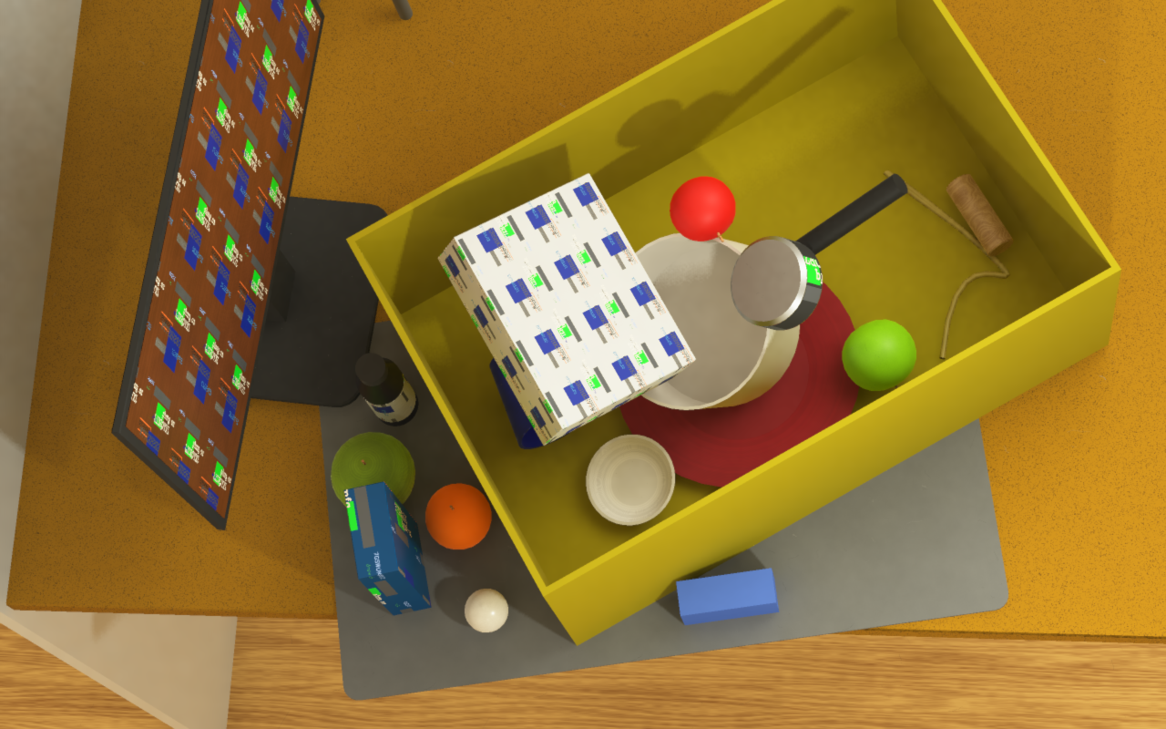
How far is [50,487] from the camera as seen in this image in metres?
2.691

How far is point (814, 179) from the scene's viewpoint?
2.673 m

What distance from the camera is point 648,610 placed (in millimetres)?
2564

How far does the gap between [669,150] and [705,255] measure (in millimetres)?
133

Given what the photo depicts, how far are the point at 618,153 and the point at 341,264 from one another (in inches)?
12.53

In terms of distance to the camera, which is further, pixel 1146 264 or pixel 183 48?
pixel 183 48

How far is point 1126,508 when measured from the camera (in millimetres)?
2534

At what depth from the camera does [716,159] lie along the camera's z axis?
269.5cm

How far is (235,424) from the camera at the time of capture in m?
2.530

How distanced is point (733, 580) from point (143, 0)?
0.926m

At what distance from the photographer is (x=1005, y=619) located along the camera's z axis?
2517mm

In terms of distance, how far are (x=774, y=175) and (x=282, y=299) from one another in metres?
0.518

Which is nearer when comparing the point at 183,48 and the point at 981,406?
the point at 981,406

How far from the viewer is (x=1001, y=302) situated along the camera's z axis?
2.607 metres

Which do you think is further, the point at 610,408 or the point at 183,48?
the point at 183,48

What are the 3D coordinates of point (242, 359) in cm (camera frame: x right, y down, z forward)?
(-32.8, -0.5, 253.2)

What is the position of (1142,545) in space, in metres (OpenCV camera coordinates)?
(0.537, 0.174, 2.521)
